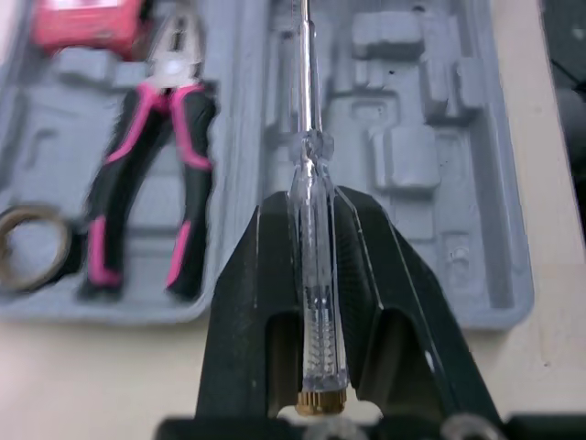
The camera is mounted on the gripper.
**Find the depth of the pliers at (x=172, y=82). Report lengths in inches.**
~6.9 in

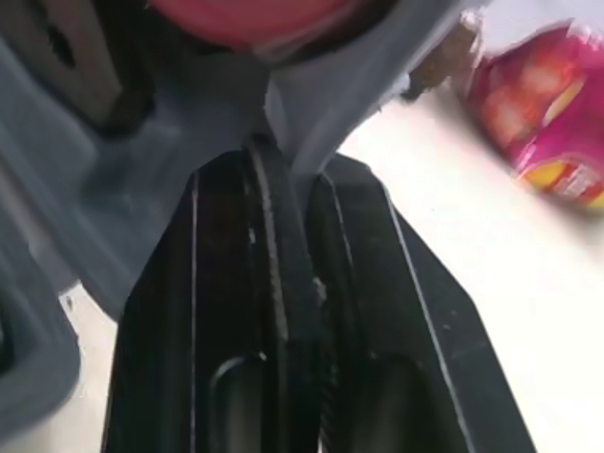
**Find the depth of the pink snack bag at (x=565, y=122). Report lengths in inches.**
~16.6 in

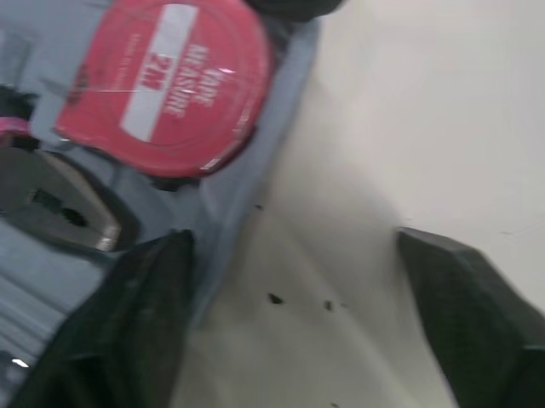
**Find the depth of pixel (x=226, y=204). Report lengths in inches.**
~3.7 in

